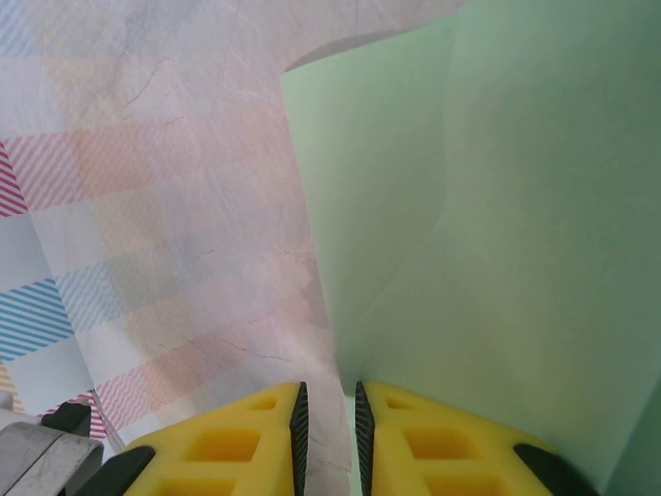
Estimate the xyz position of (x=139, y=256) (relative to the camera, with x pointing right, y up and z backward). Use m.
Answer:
(-0.088, -0.003, -0.191)

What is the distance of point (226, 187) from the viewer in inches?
4.36

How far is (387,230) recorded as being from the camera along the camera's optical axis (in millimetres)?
74

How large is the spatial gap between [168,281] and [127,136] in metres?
0.060

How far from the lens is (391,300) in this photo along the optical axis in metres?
0.079

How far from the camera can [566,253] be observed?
0.053 metres

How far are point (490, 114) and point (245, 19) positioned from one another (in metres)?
0.057

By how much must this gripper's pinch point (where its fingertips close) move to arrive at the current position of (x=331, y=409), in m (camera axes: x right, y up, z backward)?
(0.000, -0.008, -0.015)

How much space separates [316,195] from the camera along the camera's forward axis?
0.085m

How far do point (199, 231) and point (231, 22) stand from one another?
2.63 inches

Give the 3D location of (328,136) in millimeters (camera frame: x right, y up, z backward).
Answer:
(1, 21, -77)

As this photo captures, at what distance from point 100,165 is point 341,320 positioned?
0.519 ft

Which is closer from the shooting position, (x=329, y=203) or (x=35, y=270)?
(x=329, y=203)

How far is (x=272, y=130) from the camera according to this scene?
89 millimetres

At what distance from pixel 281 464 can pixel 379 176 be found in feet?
0.161

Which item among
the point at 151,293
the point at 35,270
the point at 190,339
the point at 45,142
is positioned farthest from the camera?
the point at 35,270

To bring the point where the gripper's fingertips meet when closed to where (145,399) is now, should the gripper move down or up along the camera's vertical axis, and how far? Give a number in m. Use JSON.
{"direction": "down", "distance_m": 0.074}

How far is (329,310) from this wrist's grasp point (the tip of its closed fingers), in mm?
21

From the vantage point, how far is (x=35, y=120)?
10.53 inches

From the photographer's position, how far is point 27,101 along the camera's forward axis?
26.8 cm

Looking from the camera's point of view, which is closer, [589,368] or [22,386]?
[589,368]

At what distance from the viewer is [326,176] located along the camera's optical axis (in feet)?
0.264

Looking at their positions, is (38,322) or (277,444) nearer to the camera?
(277,444)

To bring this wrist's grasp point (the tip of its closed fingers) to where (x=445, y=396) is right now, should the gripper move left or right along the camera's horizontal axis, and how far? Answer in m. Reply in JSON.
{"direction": "right", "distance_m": 0.021}

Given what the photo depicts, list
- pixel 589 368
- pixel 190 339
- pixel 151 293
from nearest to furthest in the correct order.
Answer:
pixel 589 368
pixel 190 339
pixel 151 293

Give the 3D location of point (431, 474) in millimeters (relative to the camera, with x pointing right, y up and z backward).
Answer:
(15, -31, -56)

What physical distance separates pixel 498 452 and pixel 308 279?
53 millimetres
